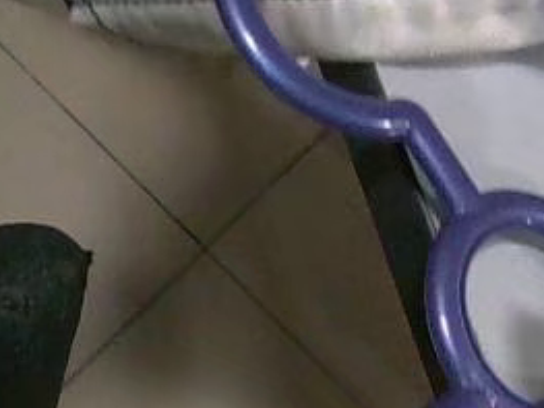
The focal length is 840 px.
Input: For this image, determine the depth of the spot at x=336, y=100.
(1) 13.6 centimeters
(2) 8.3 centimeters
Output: 1
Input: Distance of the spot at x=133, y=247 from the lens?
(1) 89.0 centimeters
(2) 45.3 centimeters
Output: 1
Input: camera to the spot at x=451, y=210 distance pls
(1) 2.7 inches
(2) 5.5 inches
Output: 2
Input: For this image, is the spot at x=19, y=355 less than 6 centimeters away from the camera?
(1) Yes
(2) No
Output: 2
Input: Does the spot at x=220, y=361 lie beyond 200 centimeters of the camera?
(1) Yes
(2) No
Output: 2
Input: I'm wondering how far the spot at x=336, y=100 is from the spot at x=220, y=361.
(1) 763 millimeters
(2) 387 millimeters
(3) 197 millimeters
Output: 1
